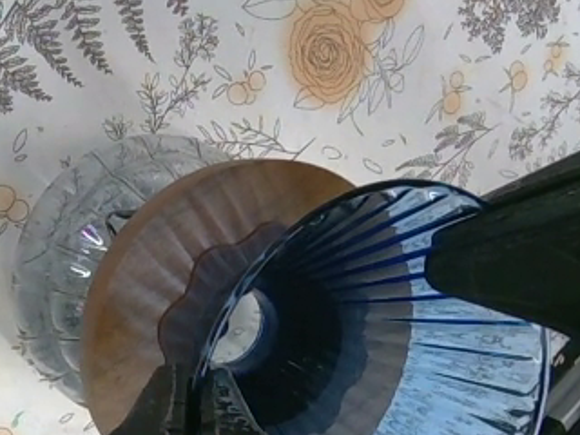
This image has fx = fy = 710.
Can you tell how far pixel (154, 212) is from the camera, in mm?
It's roughly 175 mm from the lens.
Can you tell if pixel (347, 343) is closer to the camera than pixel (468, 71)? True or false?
True
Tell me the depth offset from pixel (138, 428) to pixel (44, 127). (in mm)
Depth difference is 155 mm.
